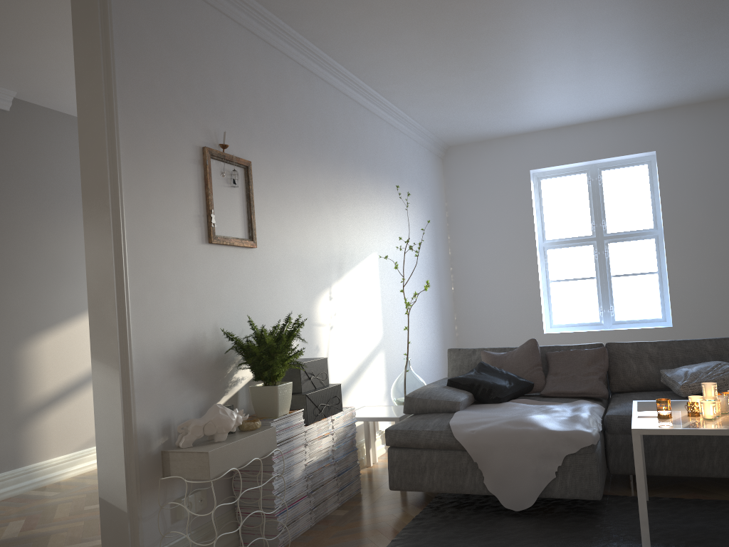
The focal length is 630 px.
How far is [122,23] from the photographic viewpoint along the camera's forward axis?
2621 mm

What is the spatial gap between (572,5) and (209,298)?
2730 millimetres

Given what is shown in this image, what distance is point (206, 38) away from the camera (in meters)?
3.15

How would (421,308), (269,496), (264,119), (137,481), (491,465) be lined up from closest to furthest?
(137,481), (269,496), (491,465), (264,119), (421,308)

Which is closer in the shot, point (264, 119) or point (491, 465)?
point (491, 465)

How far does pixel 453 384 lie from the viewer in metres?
3.95

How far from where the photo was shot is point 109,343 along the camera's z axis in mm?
2474

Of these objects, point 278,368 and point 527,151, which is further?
point 527,151

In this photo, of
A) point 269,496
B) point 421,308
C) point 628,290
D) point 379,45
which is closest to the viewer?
point 269,496

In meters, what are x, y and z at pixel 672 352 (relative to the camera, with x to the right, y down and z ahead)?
(1.95, 0.44, 4.00)

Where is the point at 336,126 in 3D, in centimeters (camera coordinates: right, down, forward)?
(-20, -112, 449)

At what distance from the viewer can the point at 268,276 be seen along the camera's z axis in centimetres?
349

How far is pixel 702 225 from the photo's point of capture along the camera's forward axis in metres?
5.97

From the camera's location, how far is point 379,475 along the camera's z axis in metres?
4.07

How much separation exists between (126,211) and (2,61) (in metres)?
2.20

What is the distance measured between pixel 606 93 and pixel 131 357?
468cm

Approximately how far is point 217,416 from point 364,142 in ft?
9.68

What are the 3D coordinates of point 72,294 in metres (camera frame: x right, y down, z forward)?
(-2.25, 0.09, 4.88)

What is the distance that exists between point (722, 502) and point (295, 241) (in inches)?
104

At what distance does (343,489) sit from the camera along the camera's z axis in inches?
138

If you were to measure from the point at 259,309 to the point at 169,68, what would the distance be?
4.17ft

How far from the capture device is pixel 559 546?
2.69m
